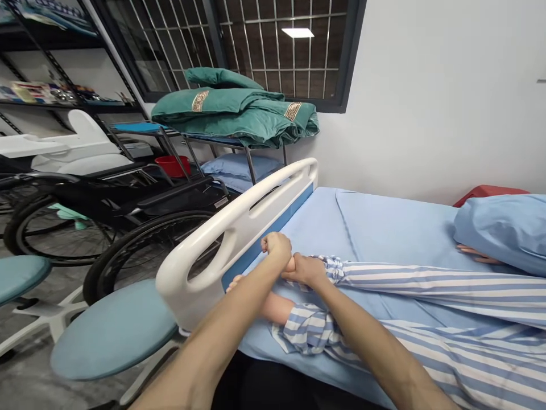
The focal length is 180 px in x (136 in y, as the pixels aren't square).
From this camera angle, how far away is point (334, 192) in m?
0.97

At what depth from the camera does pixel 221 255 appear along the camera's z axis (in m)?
0.47

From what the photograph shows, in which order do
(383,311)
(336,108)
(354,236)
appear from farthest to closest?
1. (336,108)
2. (354,236)
3. (383,311)

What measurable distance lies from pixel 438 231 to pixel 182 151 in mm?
2549

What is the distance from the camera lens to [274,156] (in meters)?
1.55

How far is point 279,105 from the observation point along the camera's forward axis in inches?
37.85

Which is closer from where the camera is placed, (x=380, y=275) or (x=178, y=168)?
(x=380, y=275)

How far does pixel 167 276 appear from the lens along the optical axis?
0.35 m

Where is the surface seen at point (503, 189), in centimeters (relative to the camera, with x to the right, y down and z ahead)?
(150.8, -13.4, 86.8)

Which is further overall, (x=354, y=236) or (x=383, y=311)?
(x=354, y=236)

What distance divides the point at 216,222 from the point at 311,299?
1.165ft

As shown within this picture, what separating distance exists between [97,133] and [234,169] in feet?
2.33

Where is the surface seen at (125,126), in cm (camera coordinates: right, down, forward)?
(-115.5, -83.9, 173.8)

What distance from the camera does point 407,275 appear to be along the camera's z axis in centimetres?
40.4

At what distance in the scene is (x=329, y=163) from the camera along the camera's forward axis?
1.56m

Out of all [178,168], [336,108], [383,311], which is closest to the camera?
[383,311]

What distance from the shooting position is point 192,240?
0.38 meters

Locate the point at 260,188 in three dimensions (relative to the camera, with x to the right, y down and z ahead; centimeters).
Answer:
(-2.9, -5.9, 50.8)

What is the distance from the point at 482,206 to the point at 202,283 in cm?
89.5

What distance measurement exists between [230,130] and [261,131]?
0.21 m

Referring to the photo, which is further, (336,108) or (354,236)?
(336,108)

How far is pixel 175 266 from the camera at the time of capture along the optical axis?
0.35 m

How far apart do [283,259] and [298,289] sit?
0.20 meters
